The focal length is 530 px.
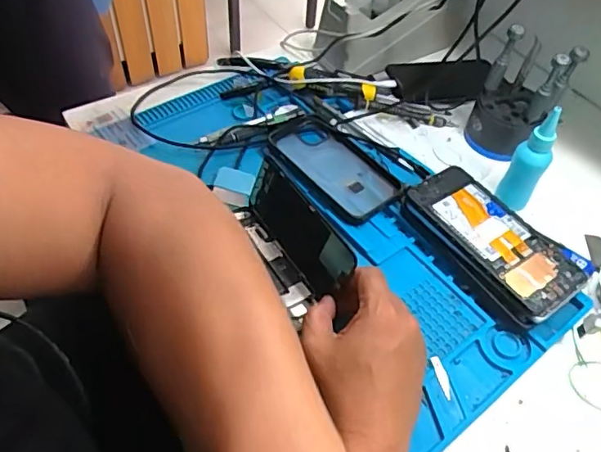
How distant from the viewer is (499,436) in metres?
0.412

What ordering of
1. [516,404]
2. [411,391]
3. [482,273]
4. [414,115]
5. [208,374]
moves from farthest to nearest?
[414,115], [482,273], [516,404], [411,391], [208,374]

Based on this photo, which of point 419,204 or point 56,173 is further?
point 419,204

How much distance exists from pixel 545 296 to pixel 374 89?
1.050 feet

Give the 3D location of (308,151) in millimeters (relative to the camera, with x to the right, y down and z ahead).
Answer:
(9, -84, 592)

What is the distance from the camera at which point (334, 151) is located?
1.936ft

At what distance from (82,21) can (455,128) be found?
678 mm

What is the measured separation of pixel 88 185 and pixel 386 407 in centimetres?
23.3

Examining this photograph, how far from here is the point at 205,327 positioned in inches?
10.02

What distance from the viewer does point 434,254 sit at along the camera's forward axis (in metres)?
0.513

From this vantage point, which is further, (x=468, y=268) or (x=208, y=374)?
(x=468, y=268)

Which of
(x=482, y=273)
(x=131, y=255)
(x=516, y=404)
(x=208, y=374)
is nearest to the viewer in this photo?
(x=208, y=374)

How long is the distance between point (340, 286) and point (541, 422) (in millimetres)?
195

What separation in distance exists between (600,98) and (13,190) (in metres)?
0.613

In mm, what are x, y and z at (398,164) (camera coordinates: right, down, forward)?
(110, -68, 589)

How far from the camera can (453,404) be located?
42.2 cm

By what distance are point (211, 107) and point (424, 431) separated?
17.45 inches

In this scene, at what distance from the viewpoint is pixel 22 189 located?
0.273 metres

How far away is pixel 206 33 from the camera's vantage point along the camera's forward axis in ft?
9.015

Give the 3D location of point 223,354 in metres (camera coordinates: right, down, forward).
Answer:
(-0.036, 0.060, 0.246)

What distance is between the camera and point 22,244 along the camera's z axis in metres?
0.271

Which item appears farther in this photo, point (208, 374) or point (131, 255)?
point (131, 255)

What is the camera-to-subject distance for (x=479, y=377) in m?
0.440
